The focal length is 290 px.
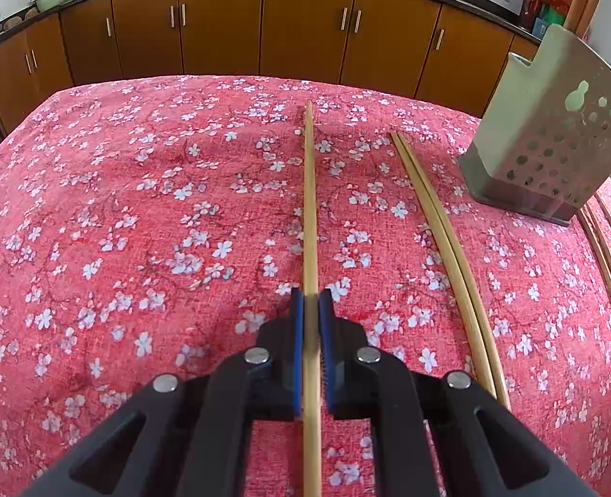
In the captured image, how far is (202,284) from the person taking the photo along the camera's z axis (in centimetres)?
12.6

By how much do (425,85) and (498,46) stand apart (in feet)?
1.454

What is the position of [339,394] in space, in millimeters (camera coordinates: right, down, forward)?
(8, 36, 66)

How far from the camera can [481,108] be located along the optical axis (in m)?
1.186

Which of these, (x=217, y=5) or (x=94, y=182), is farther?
(x=217, y=5)

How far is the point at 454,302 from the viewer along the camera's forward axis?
13.6 centimetres

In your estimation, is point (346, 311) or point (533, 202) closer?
point (346, 311)

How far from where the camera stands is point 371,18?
90.6 cm

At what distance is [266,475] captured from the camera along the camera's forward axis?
84 mm

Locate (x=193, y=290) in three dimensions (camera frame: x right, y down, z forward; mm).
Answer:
(-50, 19, 124)

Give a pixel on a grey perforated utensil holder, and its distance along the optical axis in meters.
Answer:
(553, 146), 0.134 meters

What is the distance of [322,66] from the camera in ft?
3.653

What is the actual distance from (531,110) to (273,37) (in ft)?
4.016

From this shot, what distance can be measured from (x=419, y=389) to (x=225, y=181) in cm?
14.6

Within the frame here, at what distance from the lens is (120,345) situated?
103 millimetres

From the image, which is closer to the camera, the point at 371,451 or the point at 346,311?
the point at 371,451

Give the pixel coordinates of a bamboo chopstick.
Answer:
(309, 203)

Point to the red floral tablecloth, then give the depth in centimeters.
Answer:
(119, 227), 13.7 centimeters

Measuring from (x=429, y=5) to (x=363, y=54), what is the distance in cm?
38.9

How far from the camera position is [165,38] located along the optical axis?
0.962 m
